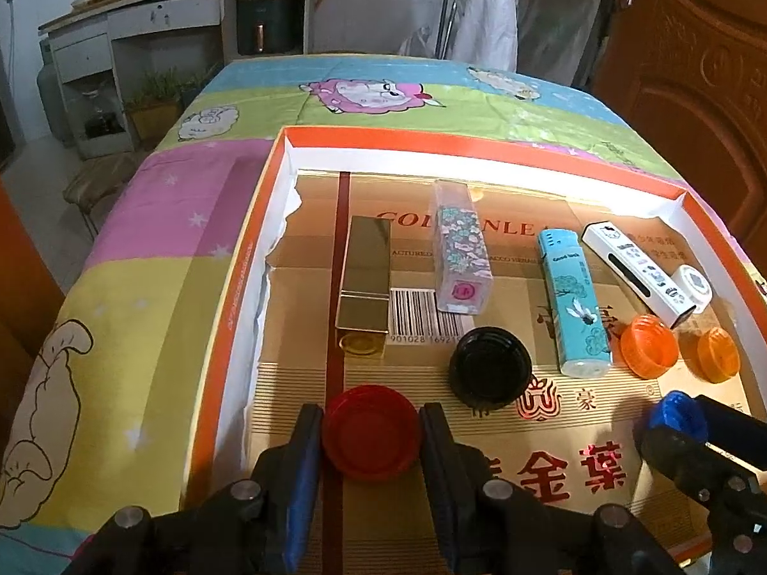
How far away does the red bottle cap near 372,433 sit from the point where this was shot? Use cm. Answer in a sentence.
From where the picture was taken, the red bottle cap near 372,433 is about 12.3 centimeters away.

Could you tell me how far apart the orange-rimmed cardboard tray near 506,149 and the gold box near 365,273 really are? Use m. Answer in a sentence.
The vector from the orange-rimmed cardboard tray near 506,149 to the gold box near 365,273 has a length of 0.138 meters.

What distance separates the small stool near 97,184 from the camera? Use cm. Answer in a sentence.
The small stool near 97,184 has a depth from the camera of 87.4 centimeters.

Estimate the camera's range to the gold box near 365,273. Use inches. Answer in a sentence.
The range from the camera to the gold box near 365,273 is 5.8 inches.

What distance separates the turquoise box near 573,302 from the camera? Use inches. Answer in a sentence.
The camera sees the turquoise box near 573,302 at a depth of 6.1 inches.

